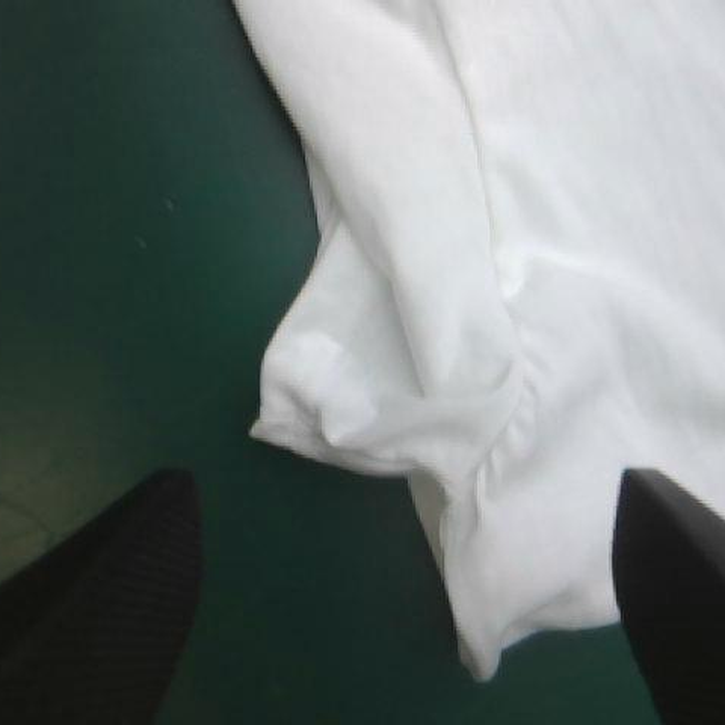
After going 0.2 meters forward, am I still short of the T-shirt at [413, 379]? no
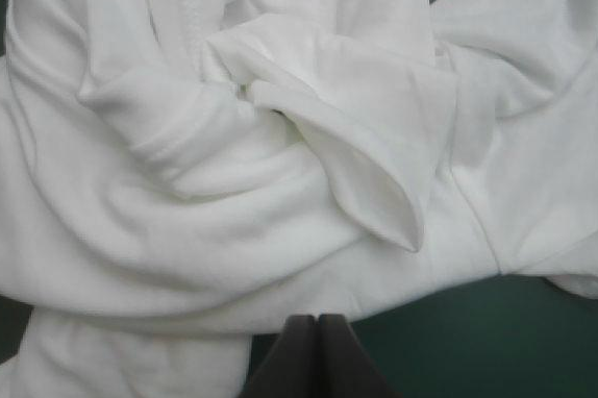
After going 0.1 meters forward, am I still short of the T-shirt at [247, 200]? no
